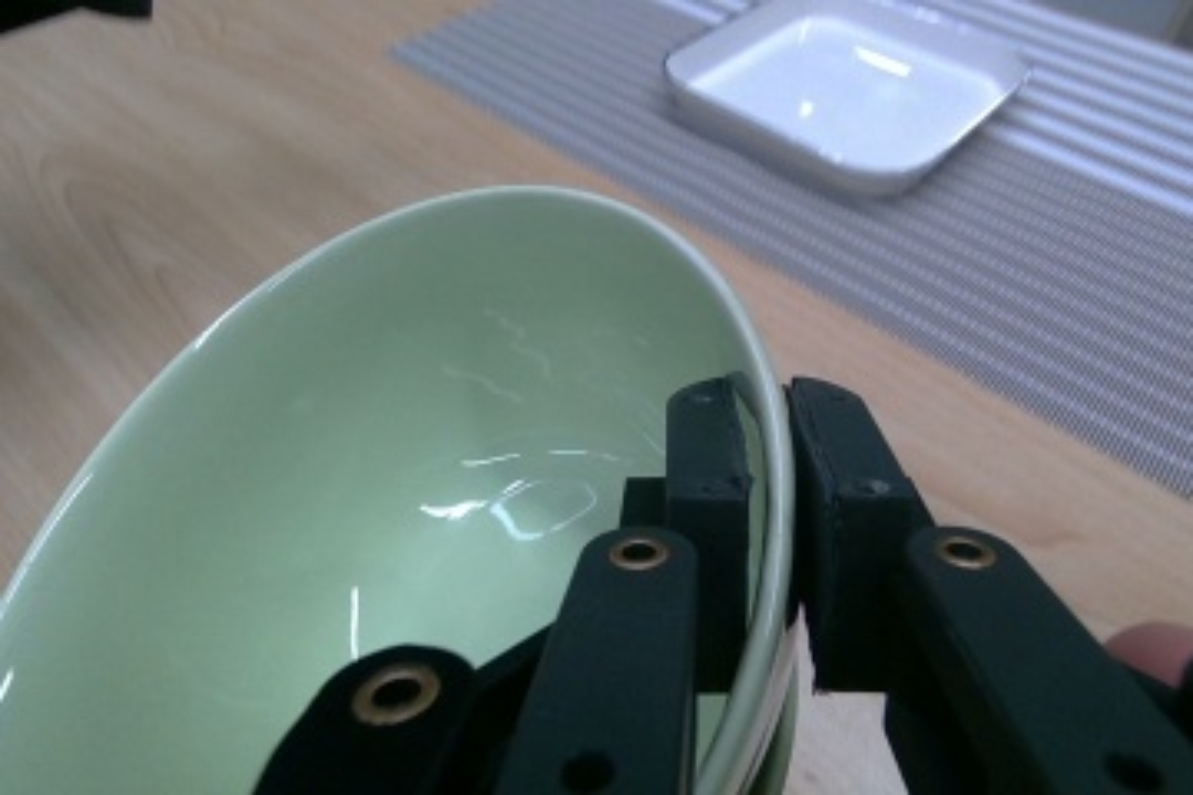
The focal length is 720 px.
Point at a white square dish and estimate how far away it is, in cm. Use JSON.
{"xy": [840, 87], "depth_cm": 37.9}
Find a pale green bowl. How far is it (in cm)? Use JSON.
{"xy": [339, 501], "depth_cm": 17.4}
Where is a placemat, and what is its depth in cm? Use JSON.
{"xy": [1081, 266], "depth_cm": 29.7}
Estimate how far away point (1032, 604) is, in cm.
6.4
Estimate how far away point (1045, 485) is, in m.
0.234
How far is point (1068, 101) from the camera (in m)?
0.375
